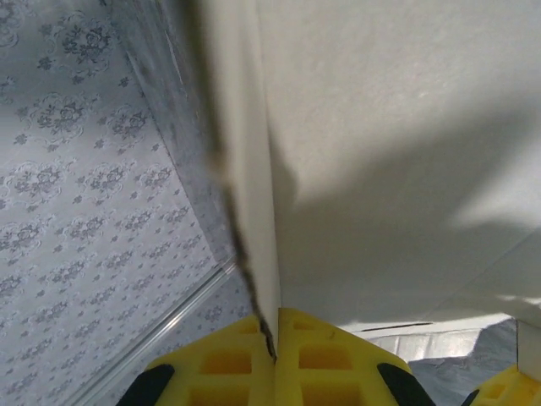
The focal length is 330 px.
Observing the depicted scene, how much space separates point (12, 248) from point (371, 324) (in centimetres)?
46.2

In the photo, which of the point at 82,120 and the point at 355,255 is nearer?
the point at 355,255

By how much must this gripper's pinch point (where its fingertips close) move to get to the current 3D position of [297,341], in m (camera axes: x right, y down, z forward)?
(0.005, -0.005, -0.021)

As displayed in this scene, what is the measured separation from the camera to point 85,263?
53.3cm

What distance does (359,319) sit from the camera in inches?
6.55

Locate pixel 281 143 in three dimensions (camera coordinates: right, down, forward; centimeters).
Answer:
(0.3, -1.9, 10.5)

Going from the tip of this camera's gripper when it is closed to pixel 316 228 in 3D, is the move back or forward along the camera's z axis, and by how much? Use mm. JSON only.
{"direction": "forward", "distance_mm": 33}

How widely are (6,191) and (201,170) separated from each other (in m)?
0.225

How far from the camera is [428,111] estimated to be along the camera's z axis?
0.102m

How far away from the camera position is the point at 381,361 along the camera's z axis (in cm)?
6.4

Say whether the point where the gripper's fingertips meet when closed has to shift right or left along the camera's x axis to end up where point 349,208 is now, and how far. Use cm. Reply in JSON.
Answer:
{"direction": "right", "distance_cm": 2.8}

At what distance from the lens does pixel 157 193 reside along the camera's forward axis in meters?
0.562

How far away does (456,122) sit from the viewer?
10.5 centimetres

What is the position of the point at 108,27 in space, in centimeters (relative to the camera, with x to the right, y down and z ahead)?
(-17.6, -19.0, 35.2)

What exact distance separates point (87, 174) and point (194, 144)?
161mm

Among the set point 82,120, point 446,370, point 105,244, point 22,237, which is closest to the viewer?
point 446,370

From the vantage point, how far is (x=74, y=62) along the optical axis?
0.349m

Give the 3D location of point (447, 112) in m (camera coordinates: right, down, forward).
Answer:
(0.055, -0.028, 0.102)

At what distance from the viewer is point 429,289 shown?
0.524 ft

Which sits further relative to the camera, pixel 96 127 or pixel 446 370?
pixel 96 127

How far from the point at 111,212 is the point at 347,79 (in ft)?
1.639

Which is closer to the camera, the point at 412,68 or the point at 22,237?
the point at 412,68

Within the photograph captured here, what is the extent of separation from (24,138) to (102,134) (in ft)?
0.283

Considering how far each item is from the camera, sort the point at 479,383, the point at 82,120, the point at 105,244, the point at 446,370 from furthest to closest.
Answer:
1. the point at 105,244
2. the point at 82,120
3. the point at 446,370
4. the point at 479,383

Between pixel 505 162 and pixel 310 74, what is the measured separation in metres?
0.079

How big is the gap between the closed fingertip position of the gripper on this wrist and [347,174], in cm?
5.5

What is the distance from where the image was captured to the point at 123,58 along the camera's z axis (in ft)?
1.262
